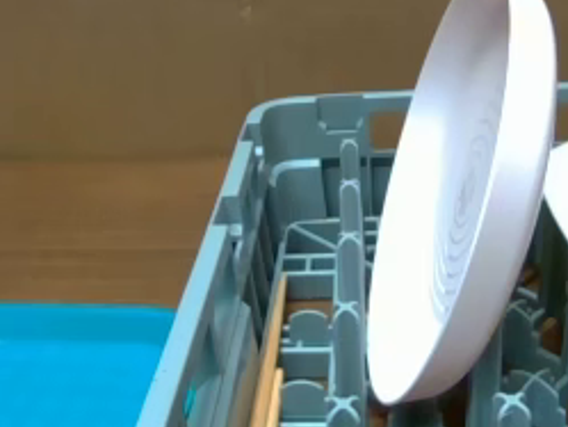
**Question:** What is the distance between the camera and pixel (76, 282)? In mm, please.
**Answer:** Roughly 500 mm from the viewpoint.

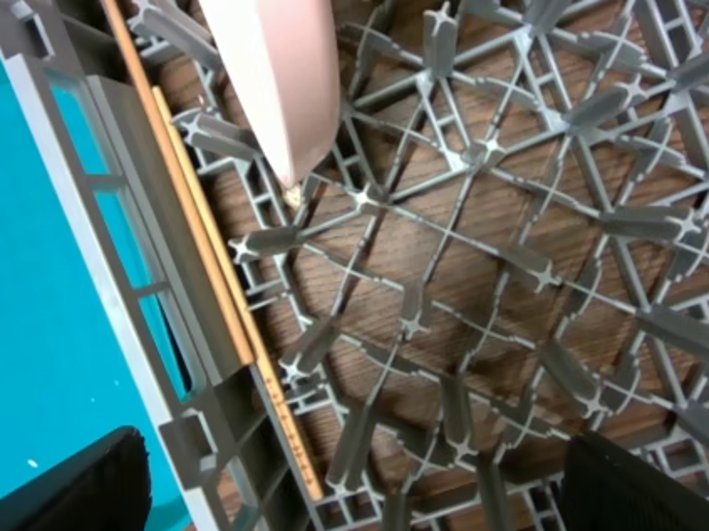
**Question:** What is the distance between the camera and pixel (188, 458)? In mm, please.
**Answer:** Roughly 231 mm from the viewpoint.

